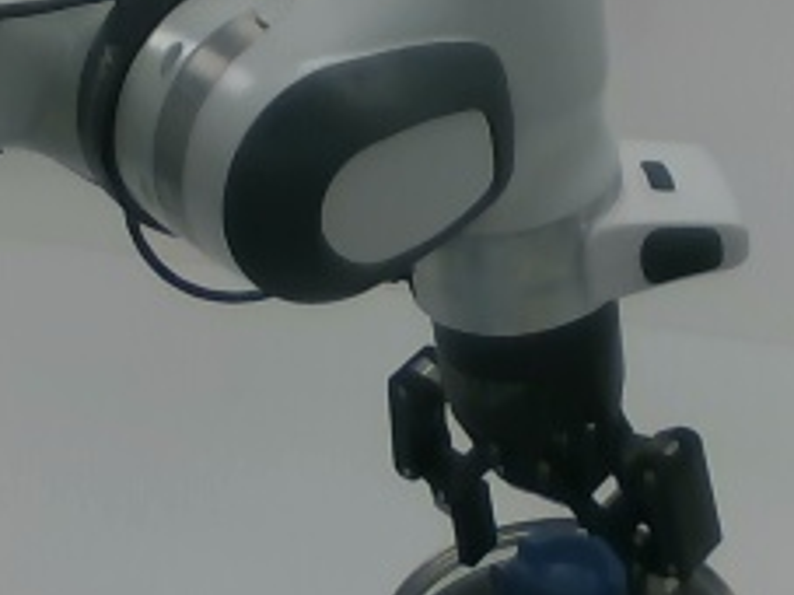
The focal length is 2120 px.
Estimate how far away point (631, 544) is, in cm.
86.5
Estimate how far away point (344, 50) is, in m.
0.695
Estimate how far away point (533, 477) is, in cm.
88.3
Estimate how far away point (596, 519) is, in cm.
86.2
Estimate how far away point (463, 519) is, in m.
0.934
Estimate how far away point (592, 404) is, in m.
0.833
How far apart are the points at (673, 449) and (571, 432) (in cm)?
4.2
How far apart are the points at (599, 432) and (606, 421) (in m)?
0.005
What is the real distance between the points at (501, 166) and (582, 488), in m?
0.178
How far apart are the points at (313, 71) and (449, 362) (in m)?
0.181
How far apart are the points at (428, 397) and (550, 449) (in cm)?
7.0
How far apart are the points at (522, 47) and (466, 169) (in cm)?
4.9
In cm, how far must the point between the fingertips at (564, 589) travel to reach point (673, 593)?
6.0
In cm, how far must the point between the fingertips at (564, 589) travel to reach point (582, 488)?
8.5
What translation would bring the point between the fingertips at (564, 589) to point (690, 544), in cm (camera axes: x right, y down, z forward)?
4.3, -2.5, -7.3
